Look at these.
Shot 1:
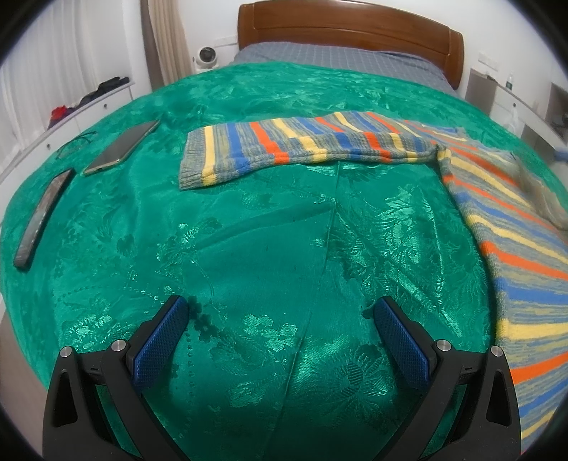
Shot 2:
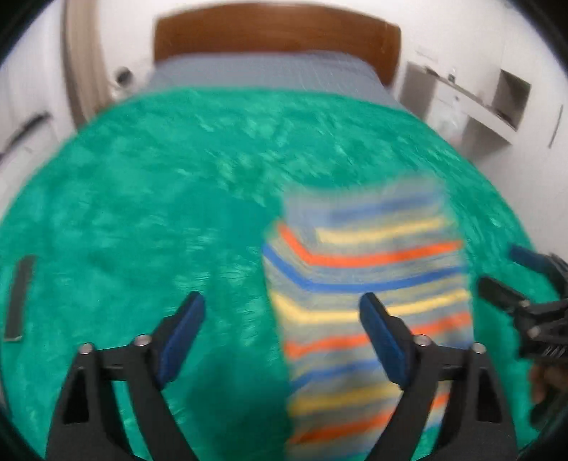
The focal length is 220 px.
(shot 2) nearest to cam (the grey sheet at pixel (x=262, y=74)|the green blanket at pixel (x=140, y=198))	green blanket
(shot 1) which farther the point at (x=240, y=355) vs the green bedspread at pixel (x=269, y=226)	green bedspread at pixel (x=269, y=226)
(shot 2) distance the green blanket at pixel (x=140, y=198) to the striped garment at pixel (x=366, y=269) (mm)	315
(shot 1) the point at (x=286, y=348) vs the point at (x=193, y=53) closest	point at (x=286, y=348)
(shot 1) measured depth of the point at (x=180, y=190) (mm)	148
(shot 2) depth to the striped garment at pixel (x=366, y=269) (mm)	222
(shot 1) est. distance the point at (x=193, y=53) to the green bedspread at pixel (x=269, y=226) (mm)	2239
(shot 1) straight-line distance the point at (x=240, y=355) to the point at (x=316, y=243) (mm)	68
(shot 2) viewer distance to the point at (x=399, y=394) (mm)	127
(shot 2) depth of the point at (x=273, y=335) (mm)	172
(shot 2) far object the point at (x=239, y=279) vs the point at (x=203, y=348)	point at (x=239, y=279)
